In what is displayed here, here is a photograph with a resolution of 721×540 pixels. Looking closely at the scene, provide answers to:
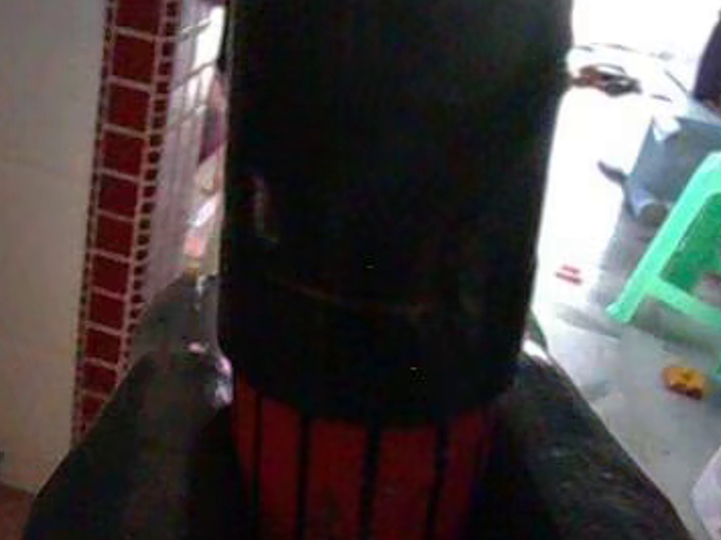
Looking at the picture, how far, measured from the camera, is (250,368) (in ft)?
0.20

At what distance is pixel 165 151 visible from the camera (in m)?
0.82

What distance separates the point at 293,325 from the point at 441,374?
0.036 feet

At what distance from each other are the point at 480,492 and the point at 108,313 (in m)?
0.87

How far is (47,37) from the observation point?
775 mm

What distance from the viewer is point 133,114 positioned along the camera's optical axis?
2.571 feet

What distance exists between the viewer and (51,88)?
0.80 m

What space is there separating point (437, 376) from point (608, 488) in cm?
1.5

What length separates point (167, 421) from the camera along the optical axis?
6.5cm

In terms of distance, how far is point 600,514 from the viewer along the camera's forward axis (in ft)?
0.20

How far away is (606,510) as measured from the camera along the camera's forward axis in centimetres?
6.0

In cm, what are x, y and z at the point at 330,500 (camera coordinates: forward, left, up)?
(6.3, 0.2, -1.7)

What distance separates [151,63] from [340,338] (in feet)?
2.46

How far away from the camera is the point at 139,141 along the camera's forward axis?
794mm

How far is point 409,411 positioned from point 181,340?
0.03 meters

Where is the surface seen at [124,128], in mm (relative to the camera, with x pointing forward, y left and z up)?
(791, 230, 138)

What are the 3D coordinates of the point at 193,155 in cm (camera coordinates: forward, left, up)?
(94.4, 19.2, 13.3)
